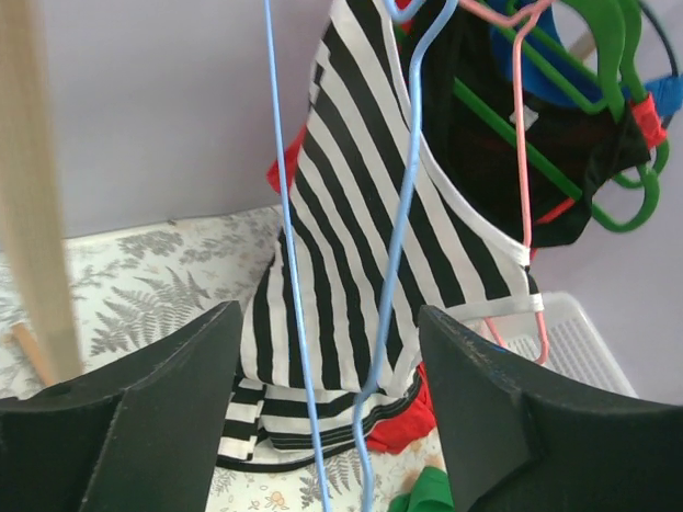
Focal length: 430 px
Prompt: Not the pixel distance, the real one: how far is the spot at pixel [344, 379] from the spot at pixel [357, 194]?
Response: 6.9 inches

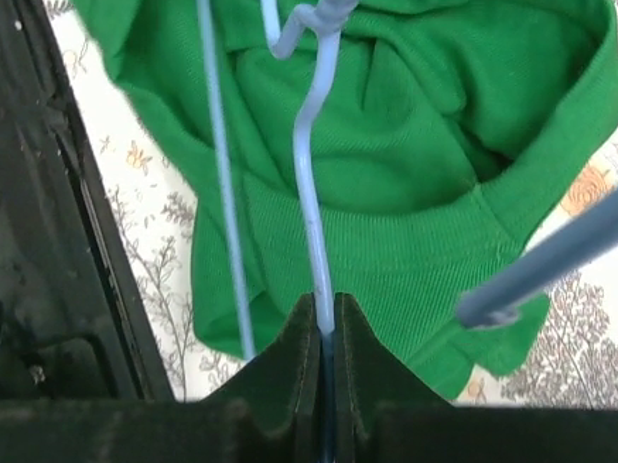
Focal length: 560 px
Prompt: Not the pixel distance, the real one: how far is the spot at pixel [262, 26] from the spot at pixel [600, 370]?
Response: 9.6 inches

